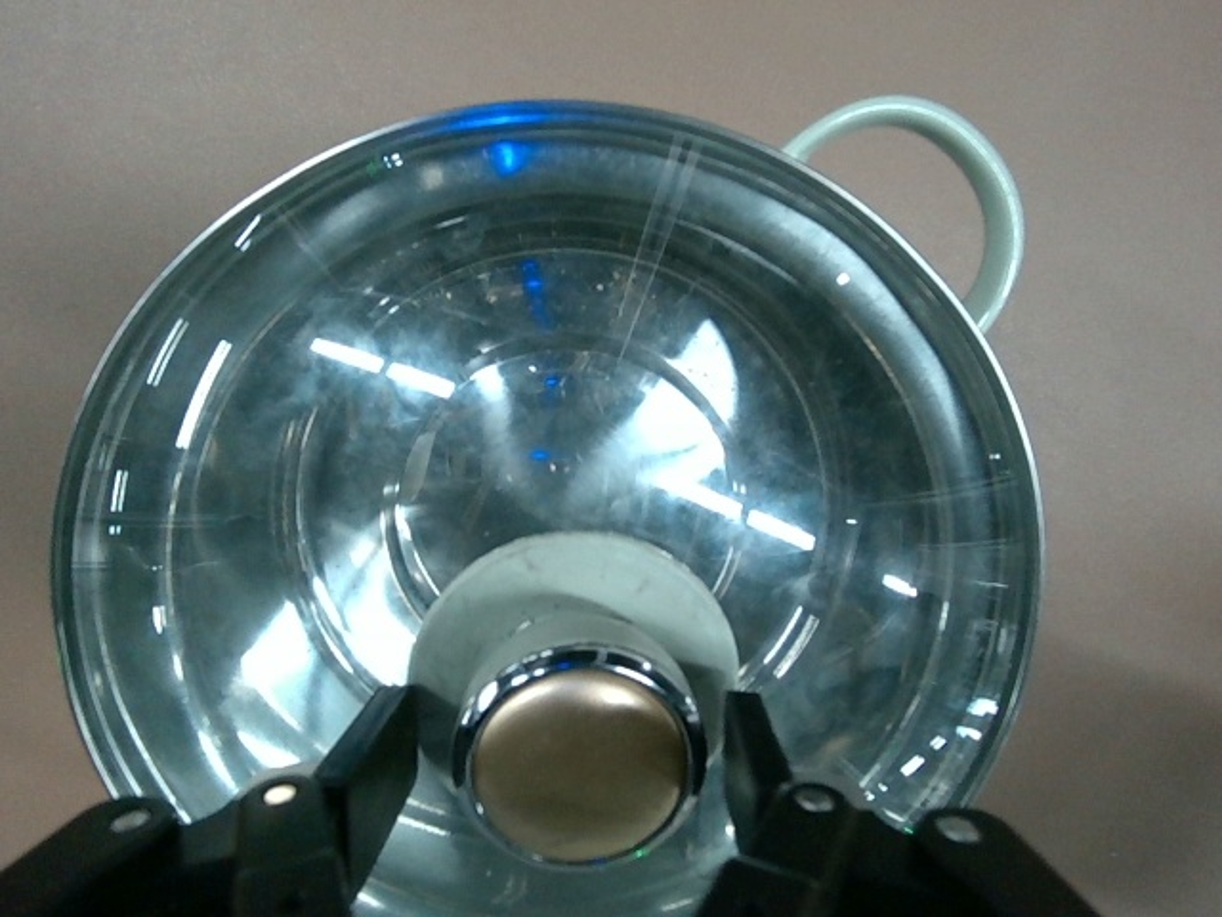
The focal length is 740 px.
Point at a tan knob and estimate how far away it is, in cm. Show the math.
Position in the image: (579, 759)
Endpoints: (484, 815), (675, 719)
Apparent size = sqrt((675 - 484)^2 + (815 - 719)^2) = 214 px
True size ≈ 3.7 cm
Depth = focal length * true size / apparent size = 740 * 3.7 / 214 = 12.8 cm
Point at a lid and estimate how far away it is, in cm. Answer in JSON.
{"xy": [499, 325], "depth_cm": 23.1}
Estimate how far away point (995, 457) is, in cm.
17.7
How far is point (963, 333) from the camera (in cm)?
16.8
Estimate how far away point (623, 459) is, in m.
0.262
